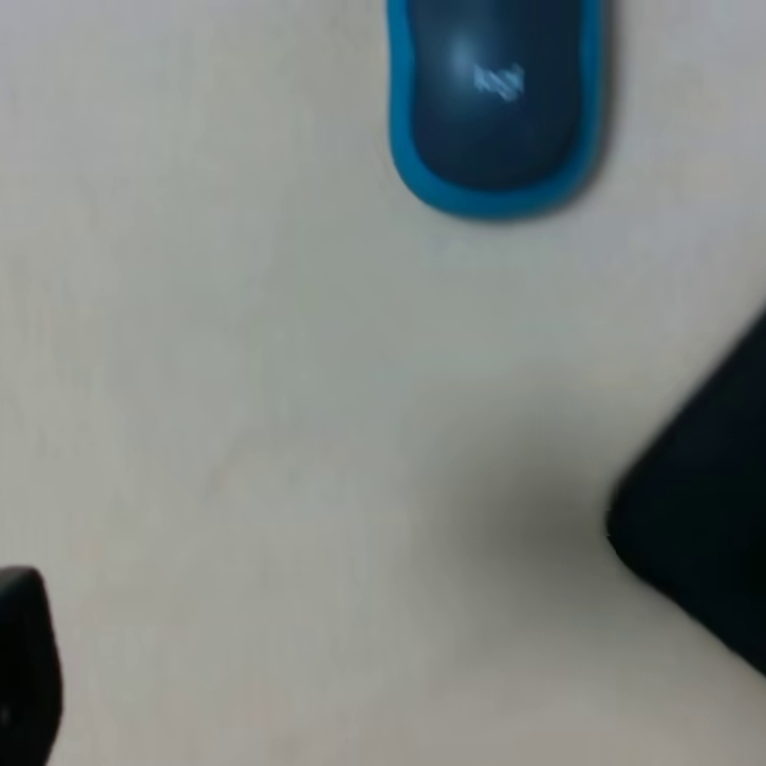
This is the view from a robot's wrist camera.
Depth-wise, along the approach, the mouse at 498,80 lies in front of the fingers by 14.5 cm.
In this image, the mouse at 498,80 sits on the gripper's right.
